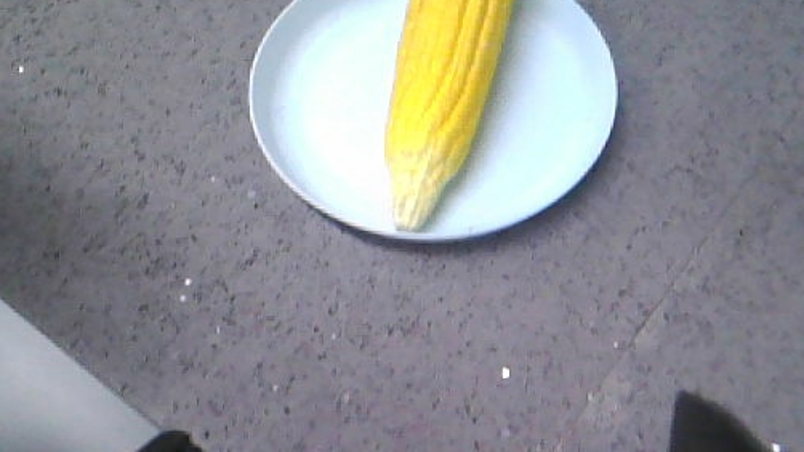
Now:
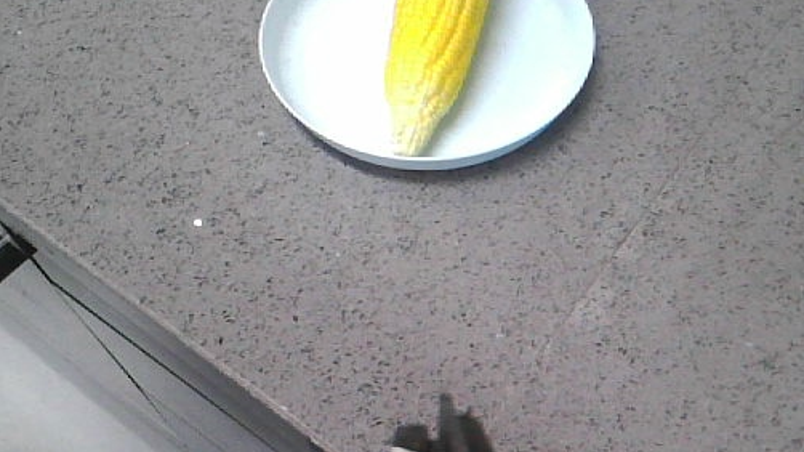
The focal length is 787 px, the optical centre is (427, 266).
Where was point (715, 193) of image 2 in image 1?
[744, 269]
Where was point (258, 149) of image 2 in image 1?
[249, 213]
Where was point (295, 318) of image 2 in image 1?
[286, 410]
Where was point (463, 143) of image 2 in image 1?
[471, 210]
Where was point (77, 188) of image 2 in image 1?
[54, 256]
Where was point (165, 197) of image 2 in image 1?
[148, 268]
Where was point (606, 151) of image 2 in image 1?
[625, 218]
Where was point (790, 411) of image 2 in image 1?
out of view
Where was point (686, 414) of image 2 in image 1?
out of view
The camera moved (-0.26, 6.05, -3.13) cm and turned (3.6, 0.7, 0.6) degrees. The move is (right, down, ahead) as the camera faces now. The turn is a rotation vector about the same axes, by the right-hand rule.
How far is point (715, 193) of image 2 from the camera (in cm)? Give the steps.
Match in image 1: (744, 269)
Lens distortion: small
Without the rotation = (744, 269) rotated by (-3.6, -0.7, -0.6) degrees = (734, 315)
Parallax in y = 315 - 193 = 122 px
Pixels from centre = 315 - 266 = 49 px
Depth = (focal length * move down - pixels from centre * move ahead) / parallax = (787 * 6.05 - 49 * (-3.13)) / 122 = (4761.35 - (-153.37)) / 122 = 4914.72 / 122 = 40.3 cm
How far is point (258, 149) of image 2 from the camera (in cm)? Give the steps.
Match in image 1: (249, 213)
Lens distortion: small
Without the rotation = (249, 213) rotated by (-3.6, -0.7, -0.6) degrees = (239, 264)
Parallax in y = 264 - 149 = 115 px
Pixels from centre = 264 - 266 = -2 px
Depth = (focal length * move down - pixels from centre * move ahead) / parallax = (787 * 6.05 - (-2) * (-3.13)) / 115 = (4761.35 - 6.26) / 115 = 4755.09 / 115 = 41.3 cm
